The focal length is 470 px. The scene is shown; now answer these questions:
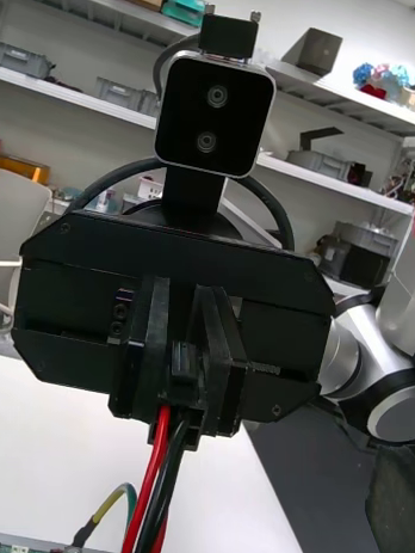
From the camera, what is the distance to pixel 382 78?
9.447ft

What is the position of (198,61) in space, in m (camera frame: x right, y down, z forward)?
(-0.003, -0.082, 0.175)

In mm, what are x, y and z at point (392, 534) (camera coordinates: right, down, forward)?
(37, 52, 99)

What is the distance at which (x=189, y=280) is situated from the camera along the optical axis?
175mm

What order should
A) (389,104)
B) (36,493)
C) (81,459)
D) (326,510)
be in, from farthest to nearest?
1. (389,104)
2. (326,510)
3. (81,459)
4. (36,493)

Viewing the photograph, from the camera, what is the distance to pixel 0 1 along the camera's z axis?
250.3cm

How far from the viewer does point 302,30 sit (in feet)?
10.150

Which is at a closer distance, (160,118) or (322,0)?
(160,118)

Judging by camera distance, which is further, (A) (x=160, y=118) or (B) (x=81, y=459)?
(B) (x=81, y=459)

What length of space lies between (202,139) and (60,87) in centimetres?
250.3

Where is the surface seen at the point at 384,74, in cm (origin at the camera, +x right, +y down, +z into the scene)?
(108.8, -124.3, 287.4)

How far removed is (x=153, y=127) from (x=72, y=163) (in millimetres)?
660

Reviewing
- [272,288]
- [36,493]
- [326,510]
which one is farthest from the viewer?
[326,510]

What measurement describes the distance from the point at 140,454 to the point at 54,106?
8.381 ft

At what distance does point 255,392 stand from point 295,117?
10.564 feet

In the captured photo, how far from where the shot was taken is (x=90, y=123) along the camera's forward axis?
285.2cm

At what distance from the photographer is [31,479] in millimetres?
636

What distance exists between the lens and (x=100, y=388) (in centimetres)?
18.3

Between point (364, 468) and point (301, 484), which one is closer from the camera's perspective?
point (301, 484)

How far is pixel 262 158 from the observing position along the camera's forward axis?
2.770 meters

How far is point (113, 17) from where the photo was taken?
2482 mm

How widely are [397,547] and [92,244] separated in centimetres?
12.7

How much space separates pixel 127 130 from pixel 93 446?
247.8 cm
